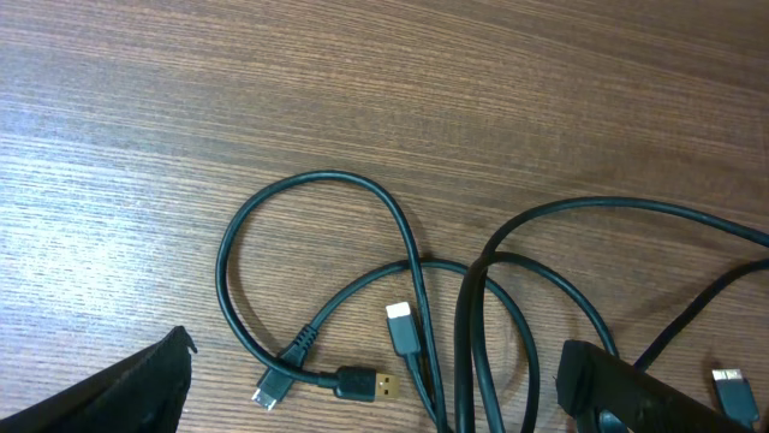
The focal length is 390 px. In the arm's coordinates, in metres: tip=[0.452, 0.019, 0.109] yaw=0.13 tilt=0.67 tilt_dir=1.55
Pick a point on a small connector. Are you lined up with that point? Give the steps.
Small connector: pixel (275, 391)
Going straight down, the gripper lands at: (355, 330)
Error right in the picture ~ -0.039 m
Error up in the picture ~ -0.029 m
Picture right, in the arm's axes = (cos(yaw), sin(yaw)) = (cos(0.13), sin(0.13)) = (0.992, 0.130)
Picture up, in the arm's axes = (-sin(yaw), cos(yaw)) = (-0.130, 0.992)
Move = error right * picture right + error up * picture up = -0.039 * (0.992, 0.130) + (-0.029) * (-0.130, 0.992) = (-0.035, -0.034) m
Target = tip + move = (0.452, 0.019) + (-0.035, -0.034) = (0.417, -0.015) m
Length of the move = sqrt((-0.035)**2 + (-0.034)**2) = 0.049 m
Lined up (within 0.02 m)? 0.049 >= 0.02, so no
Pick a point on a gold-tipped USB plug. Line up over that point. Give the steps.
Gold-tipped USB plug: pixel (369, 385)
Going straight down, the gripper lands at: (355, 330)
Error right in the picture ~ 0.008 m
Error up in the picture ~ -0.025 m
Picture right, in the arm's axes = (cos(yaw), sin(yaw)) = (cos(0.13), sin(0.13)) = (0.992, 0.130)
Picture up, in the arm's axes = (-sin(yaw), cos(yaw)) = (-0.130, 0.992)
Move = error right * picture right + error up * picture up = 0.008 * (0.992, 0.130) + (-0.025) * (-0.130, 0.992) = (0.011, -0.024) m
Target = tip + move = (0.452, 0.019) + (0.011, -0.024) = (0.463, -0.005) m
Length of the move = sqrt(0.011**2 + (-0.024)**2) = 0.026 m
Lined up before the move (within 0.02 m)? 0.026 >= 0.02, so no
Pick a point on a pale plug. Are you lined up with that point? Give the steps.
Pale plug: pixel (400, 327)
Going straight down, the gripper lands at: (355, 330)
Error right in the picture ~ 0.023 m
Error up in the picture ~ 0.002 m
Picture right, in the arm's axes = (cos(yaw), sin(yaw)) = (cos(0.13), sin(0.13)) = (0.992, 0.130)
Picture up, in the arm's axes = (-sin(yaw), cos(yaw)) = (-0.130, 0.992)
Move = error right * picture right + error up * picture up = 0.023 * (0.992, 0.130) + 0.002 * (-0.130, 0.992) = (0.023, 0.005) m
Target = tip + move = (0.452, 0.019) + (0.023, 0.005) = (0.475, 0.024) m
Length of the move = sqrt(0.023**2 + 0.005**2) = 0.024 m
Lined up (within 0.02 m)? 0.024 >= 0.02, so no
